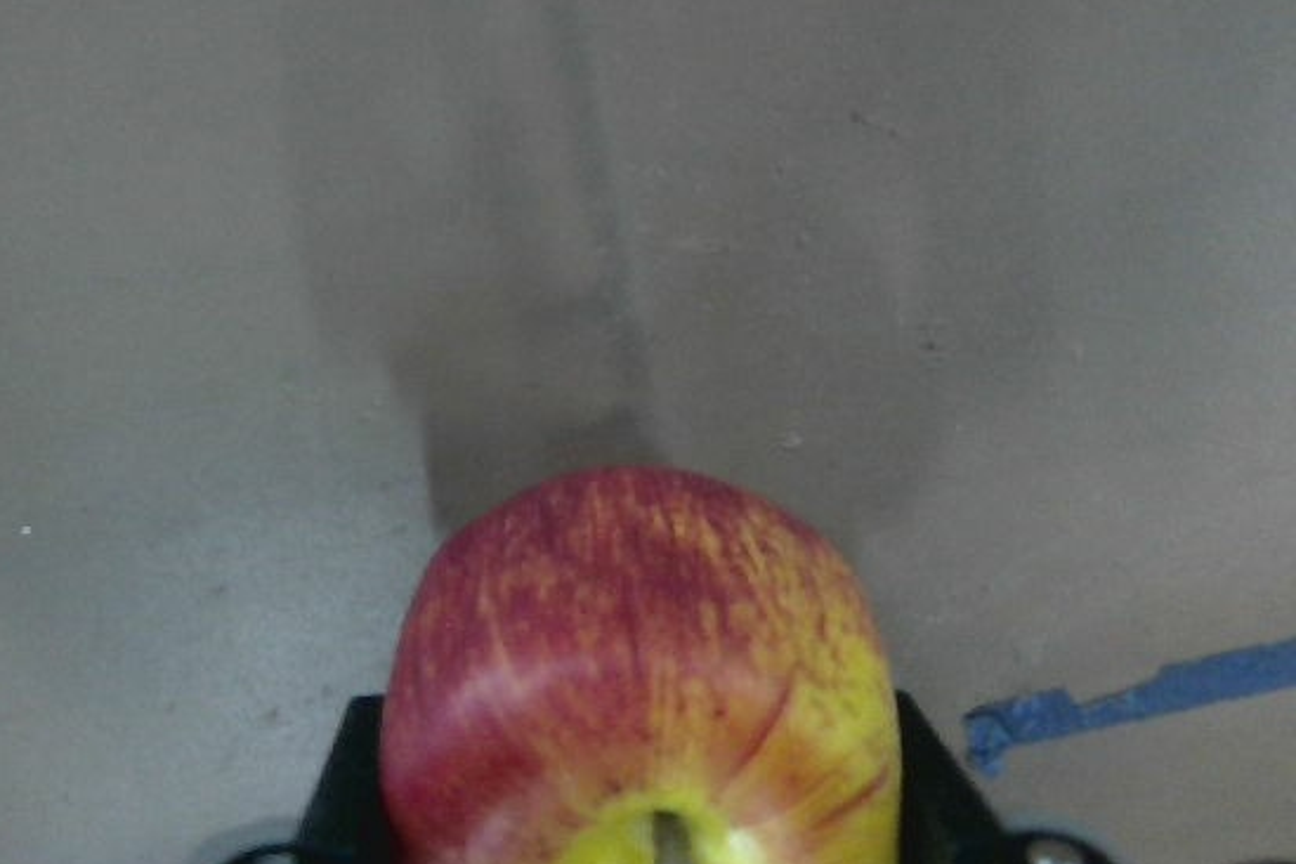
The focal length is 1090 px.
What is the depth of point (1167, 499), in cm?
18.0
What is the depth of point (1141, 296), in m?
0.169
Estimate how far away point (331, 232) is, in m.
0.162
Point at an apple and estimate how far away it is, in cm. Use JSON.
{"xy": [643, 714], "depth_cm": 11.6}
